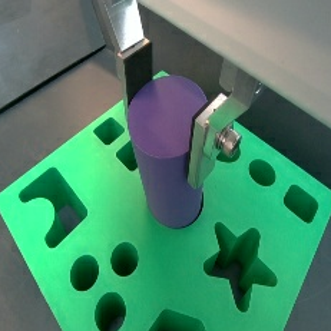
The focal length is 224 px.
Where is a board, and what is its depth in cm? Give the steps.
Pixel: (114, 201)
Opposite edges: (1, 216), (307, 269)
Span in pixels = sqrt((307 - 1)**2 + (269 - 216)**2) = 311 px
Actual span ~ 25.6 cm
Depth = focal length * actual span / span in pixels = 224 * 25.6 / 311 = 18.4 cm
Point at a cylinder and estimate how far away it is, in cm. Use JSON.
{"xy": [172, 172], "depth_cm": 13.7}
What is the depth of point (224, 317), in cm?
15.7
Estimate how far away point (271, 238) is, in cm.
18.7
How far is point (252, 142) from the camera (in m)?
0.241
